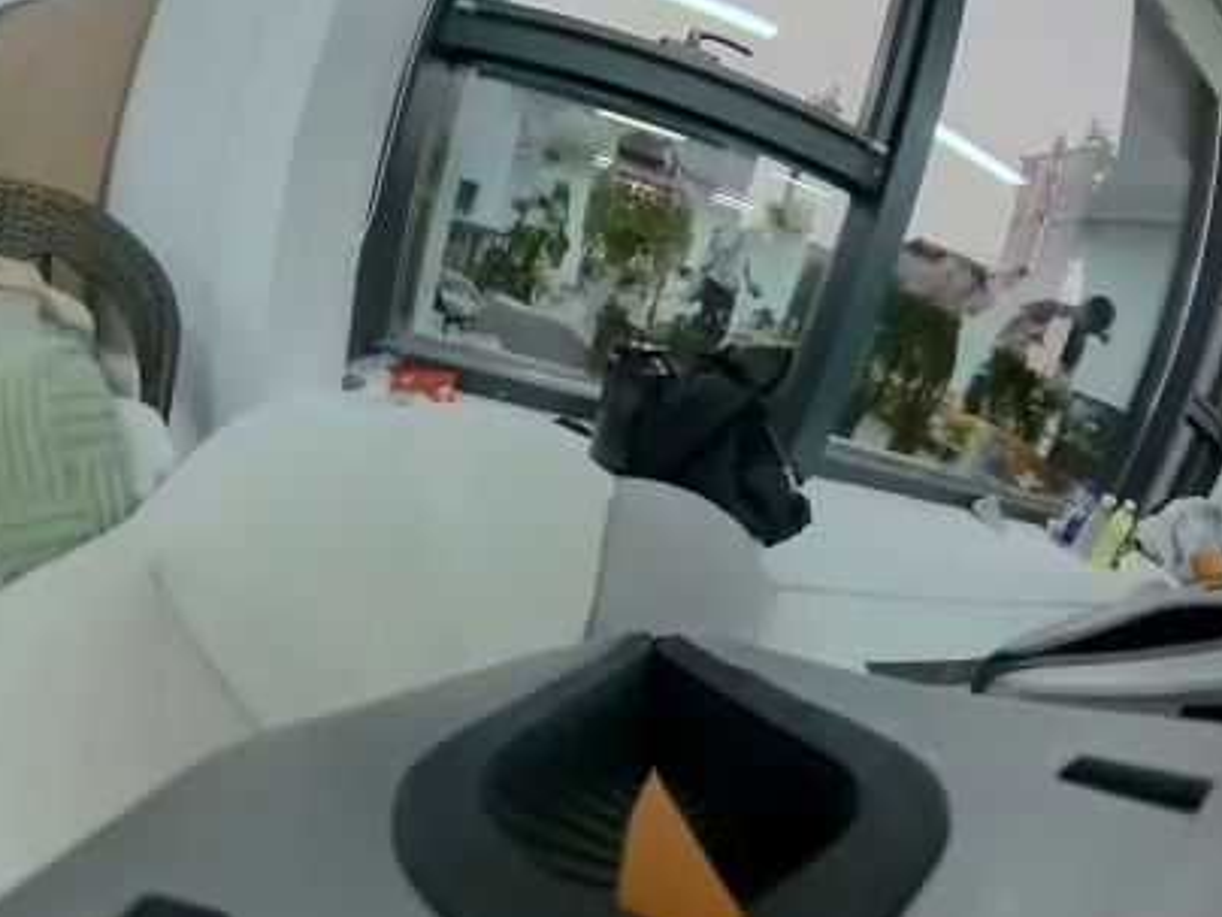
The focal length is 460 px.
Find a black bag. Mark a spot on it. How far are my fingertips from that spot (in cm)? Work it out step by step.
Where the fingertips would meet: pixel (682, 629), depth ~ 11.0 cm
Black bag: pixel (700, 440), depth ~ 60.8 cm
Ahead = object depth - fingertip depth = 60.8 - 11.0 = 49.8 cm
Right of the fingertips ~ 5.8 cm
Down from the fingertips ~ -2.6 cm
Straight-line distance = sqrt(ahead**2 + right**2 + down**2) = sqrt(49.8**2 + 5.8**2 + (-2.6)**2) = 50.2 cm
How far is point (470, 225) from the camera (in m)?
0.846
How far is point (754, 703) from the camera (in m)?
0.068
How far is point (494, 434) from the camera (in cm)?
47.6
